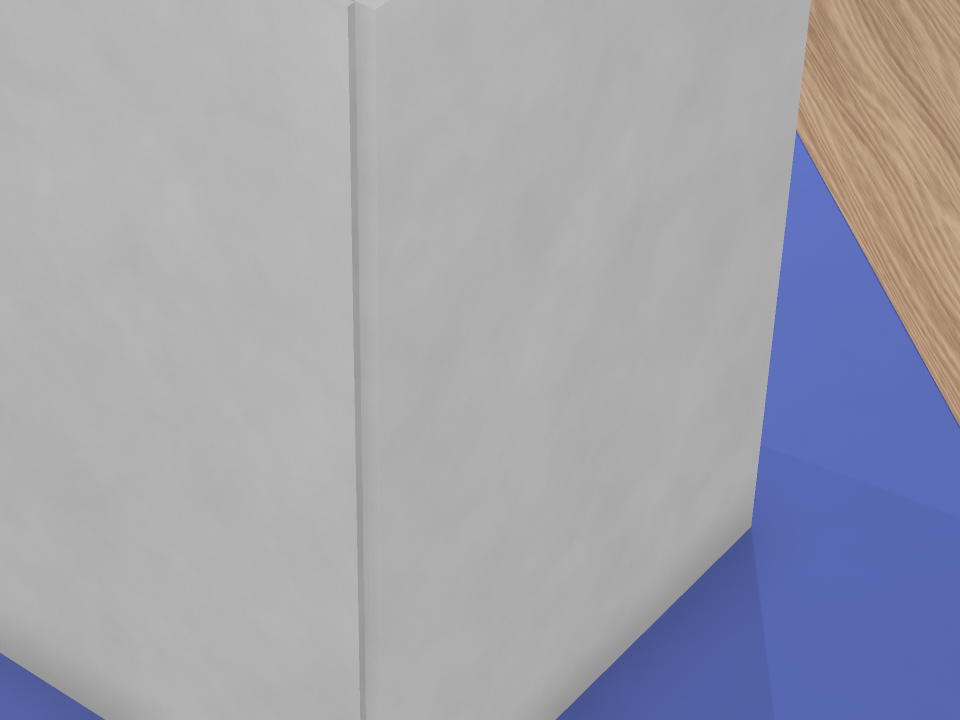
[request] Answer this for the image: the spot at x=458, y=365 closer to the camera than the spot at x=779, y=439? Return a boolean.
[reply] true
[request] Need the closer of the spot at x=488, y=107 and the spot at x=47, y=575 to the camera. Reply in plain English.
[reply] Of the spot at x=488, y=107 and the spot at x=47, y=575, the lower depth value goes to the spot at x=488, y=107.
[request] Along the viewing direction, how far away is the spot at x=747, y=408? Use mm. Reply in plain English.
[reply] The spot at x=747, y=408 lies at roughly 1240 millimetres from the camera.
[request] Which is at a greater distance from the camera, the spot at x=743, y=177 or the spot at x=387, y=328? Reply in plain English.
[reply] Between the spot at x=743, y=177 and the spot at x=387, y=328, the greater distance from the camera belongs to the spot at x=743, y=177.
[request] What's the 3D distance the spot at x=743, y=177 to the spot at x=47, y=575? Use mm. Reply in plain English.
[reply] The segment joining the spot at x=743, y=177 and the spot at x=47, y=575 has a length of 349 millimetres.
